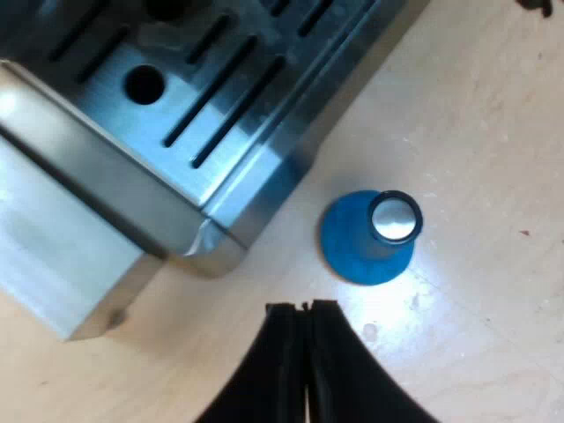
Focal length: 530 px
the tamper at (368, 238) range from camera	22.5 centimetres
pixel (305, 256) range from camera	28.1 centimetres
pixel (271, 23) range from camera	23.8 centimetres
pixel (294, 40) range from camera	23.8 centimetres
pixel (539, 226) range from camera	29.0 centimetres
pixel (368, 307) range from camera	27.9 centimetres
